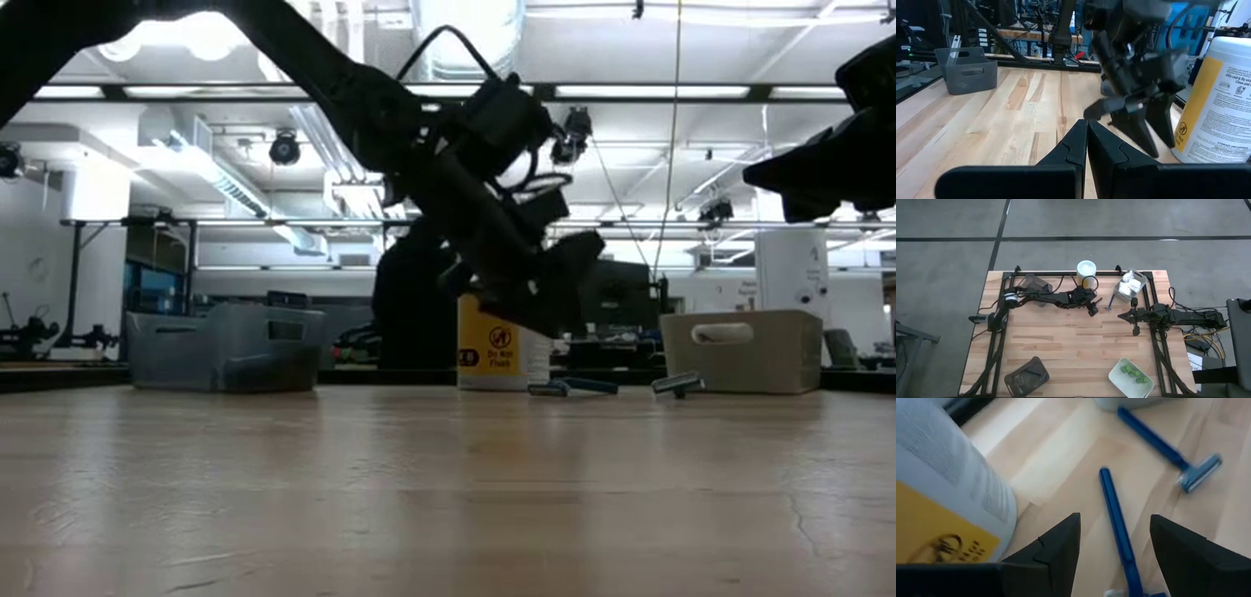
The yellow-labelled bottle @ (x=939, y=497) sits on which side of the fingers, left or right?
left
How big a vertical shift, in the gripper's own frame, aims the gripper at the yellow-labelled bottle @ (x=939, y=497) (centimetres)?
up by 2.1 cm
